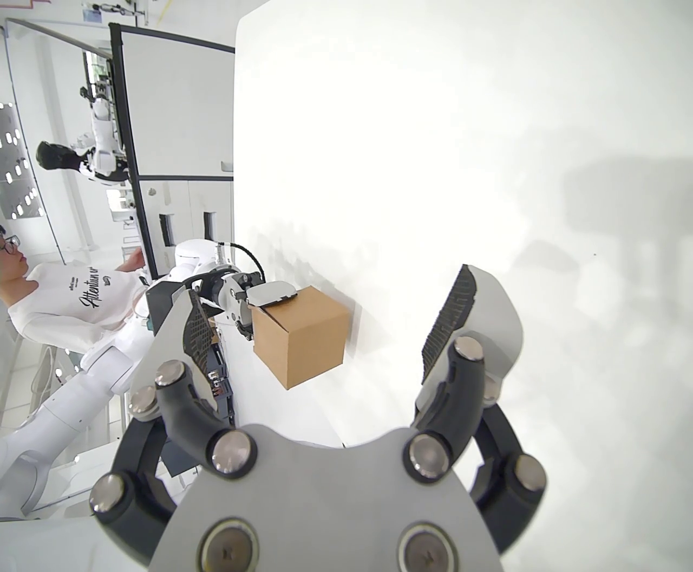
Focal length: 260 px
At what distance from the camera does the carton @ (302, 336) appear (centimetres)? It's about 27.1 cm away.
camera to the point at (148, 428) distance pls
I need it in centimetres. 7.1 cm, roughly.
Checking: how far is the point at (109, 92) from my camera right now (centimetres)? Depth: 152.7 cm.
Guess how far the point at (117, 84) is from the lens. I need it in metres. 0.593 m.
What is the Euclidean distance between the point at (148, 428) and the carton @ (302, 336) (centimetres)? Around 20.1 cm.
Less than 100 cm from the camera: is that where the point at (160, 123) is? yes
